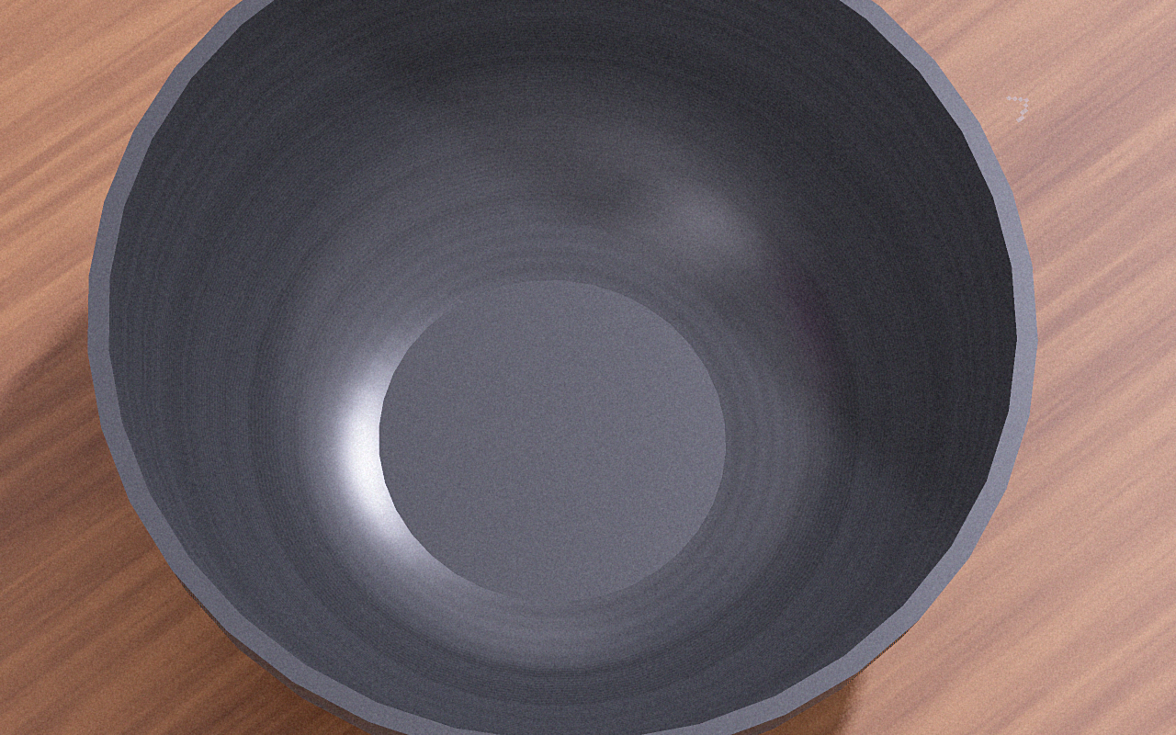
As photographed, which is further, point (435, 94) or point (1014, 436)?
point (435, 94)

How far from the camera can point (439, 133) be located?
27.22 inches

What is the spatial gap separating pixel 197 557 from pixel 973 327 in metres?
0.12

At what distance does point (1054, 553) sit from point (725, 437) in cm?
5.3

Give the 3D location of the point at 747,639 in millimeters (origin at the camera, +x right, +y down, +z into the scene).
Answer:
(24, 40, 665)

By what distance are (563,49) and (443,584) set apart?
3.32 inches

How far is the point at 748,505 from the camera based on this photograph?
2.237ft

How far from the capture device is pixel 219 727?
2.198ft

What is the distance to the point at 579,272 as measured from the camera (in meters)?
0.70

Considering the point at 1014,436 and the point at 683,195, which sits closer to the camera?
the point at 1014,436

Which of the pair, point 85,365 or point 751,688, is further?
point 85,365

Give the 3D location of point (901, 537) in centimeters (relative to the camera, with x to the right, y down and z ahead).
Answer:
(4.6, 2.5, 65.8)

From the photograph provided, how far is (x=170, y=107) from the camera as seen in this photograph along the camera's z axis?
65.0 centimetres

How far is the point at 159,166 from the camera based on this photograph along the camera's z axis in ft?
2.15

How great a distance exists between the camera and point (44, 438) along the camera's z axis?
687mm

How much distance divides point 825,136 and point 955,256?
3.1 centimetres

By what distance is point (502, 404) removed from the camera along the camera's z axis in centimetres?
68.8
